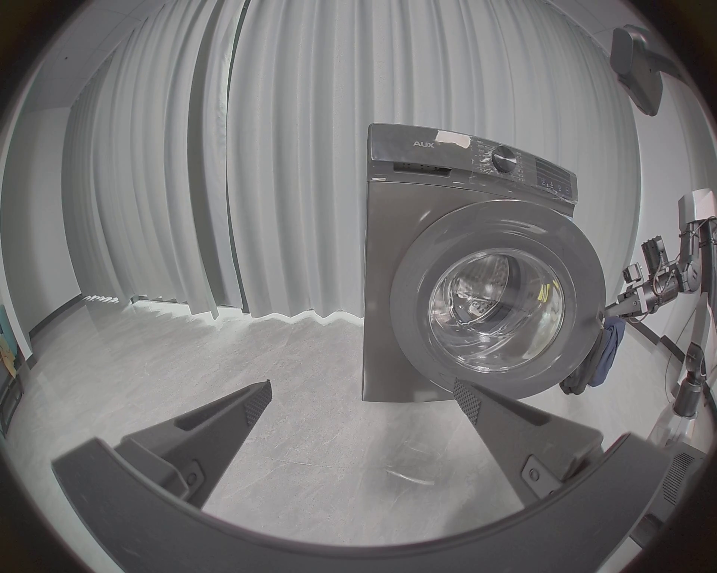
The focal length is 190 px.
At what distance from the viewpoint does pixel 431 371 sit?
0.552 metres

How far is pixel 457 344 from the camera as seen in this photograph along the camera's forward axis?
0.522 m

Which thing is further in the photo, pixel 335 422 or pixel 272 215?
pixel 272 215

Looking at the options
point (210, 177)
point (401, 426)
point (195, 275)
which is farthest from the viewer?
point (195, 275)

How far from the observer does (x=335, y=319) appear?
120.0cm

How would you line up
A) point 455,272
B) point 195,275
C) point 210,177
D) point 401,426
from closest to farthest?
point 455,272 < point 401,426 < point 210,177 < point 195,275

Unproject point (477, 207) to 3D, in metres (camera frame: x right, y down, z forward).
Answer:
(0.261, -0.172, 0.366)

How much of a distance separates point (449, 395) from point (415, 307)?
1.424 feet

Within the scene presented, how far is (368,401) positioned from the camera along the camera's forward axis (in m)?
0.648

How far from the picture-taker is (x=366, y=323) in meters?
0.506

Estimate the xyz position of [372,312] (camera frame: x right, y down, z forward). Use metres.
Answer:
(0.037, 0.066, 0.490)

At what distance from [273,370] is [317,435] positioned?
375 millimetres

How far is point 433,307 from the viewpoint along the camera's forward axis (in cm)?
46.9

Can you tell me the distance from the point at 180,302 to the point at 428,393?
1645mm

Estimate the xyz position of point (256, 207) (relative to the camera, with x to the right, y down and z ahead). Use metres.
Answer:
(-0.541, -0.419, 0.924)

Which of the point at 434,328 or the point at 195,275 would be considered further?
the point at 195,275

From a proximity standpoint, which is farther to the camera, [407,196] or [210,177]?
[210,177]

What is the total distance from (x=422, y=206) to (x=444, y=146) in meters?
0.137

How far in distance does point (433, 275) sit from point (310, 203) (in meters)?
0.736

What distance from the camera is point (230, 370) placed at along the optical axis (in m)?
0.766

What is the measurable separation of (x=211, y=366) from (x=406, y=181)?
43.07 inches

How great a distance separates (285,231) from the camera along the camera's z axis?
96.3 centimetres

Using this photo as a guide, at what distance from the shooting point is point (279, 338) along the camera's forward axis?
3.313 ft
